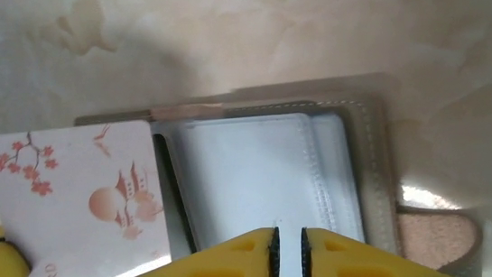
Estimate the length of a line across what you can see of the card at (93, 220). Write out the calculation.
True span ≈ 5.3 cm
Endpoints: (7, 233), (162, 211)
Span in the image = √((162 - 7)² + (233 - 211)²) = 157 px
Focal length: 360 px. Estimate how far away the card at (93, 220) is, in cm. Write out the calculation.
Distance from the camera = focal length × true span / span in the image = 360 × 5.3 / 157 = 12.2 cm
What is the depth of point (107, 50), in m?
0.164
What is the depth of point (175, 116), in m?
0.148
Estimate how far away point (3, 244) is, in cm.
12.0
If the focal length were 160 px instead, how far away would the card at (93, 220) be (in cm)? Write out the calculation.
Distance from the camera = focal length × true span / span in the image = 160 × 5.3 / 157 = 5.4 cm
